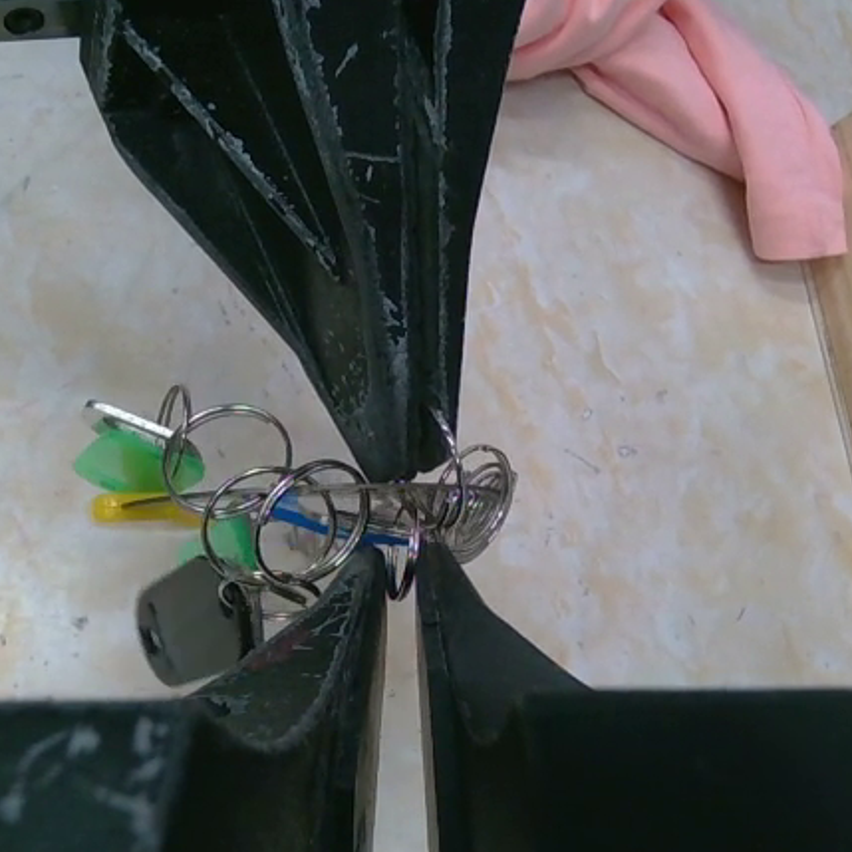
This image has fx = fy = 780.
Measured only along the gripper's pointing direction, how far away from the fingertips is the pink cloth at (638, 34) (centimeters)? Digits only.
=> 32.1
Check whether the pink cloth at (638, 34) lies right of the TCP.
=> yes
